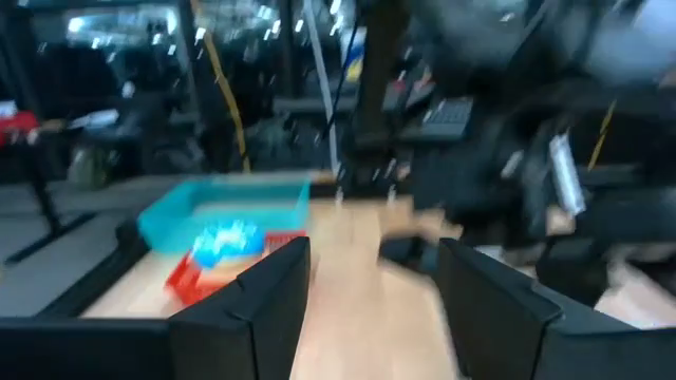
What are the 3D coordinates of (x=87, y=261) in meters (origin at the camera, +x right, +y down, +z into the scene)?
(-1.574, 0.421, 2.097)

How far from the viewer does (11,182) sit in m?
3.42

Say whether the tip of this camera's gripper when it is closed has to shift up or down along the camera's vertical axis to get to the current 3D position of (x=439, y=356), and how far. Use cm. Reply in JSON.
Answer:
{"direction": "down", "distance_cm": 14.5}

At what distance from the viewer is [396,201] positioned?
704mm

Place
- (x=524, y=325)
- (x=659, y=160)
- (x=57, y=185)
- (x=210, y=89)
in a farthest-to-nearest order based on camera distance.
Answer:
1. (x=57, y=185)
2. (x=210, y=89)
3. (x=659, y=160)
4. (x=524, y=325)

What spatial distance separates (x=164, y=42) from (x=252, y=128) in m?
1.12

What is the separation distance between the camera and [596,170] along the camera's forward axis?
72.6 centimetres

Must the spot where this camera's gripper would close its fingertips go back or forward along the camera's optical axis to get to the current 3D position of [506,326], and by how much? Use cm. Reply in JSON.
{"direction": "back", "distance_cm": 4.2}

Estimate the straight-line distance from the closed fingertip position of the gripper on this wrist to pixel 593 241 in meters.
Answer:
0.14

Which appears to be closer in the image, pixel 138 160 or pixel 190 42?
pixel 190 42

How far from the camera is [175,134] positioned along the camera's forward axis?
2.08 metres

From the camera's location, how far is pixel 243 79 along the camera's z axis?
305.3cm

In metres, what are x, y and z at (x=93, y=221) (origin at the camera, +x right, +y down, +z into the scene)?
(-1.972, 0.222, 2.695)

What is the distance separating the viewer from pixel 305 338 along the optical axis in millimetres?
375

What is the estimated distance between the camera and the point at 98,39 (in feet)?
10.22

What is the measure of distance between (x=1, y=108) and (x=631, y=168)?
10.046 ft

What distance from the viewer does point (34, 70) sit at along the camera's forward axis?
10.544ft

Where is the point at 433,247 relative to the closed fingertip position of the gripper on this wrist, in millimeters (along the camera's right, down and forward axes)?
(62, 23, 156)

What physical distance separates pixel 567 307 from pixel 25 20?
4.44 m

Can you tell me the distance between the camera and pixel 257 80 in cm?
305.8

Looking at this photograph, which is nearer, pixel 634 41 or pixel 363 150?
pixel 634 41

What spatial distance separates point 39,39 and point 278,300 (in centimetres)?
435.1

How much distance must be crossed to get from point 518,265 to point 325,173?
0.64 metres

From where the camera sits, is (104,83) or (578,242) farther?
(104,83)

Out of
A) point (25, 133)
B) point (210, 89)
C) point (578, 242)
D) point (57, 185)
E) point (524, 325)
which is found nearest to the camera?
point (524, 325)

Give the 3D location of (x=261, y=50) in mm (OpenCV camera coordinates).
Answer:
(-697, -1251, 2976)

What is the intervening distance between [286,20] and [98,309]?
3.395 feet
